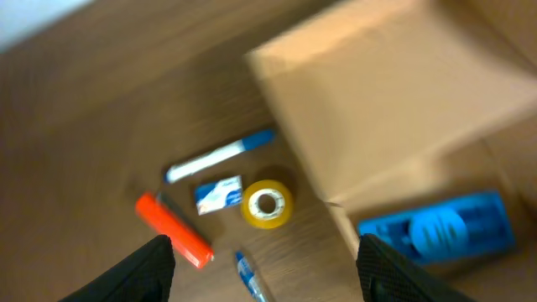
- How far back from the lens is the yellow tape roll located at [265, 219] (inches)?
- About 12.0 in
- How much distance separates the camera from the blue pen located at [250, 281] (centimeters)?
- About 31.2 cm
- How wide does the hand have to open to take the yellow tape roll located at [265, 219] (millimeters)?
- About 58 mm
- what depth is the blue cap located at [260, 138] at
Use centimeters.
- About 32.0 cm
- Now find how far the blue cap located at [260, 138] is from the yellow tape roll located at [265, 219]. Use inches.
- About 3.6 in
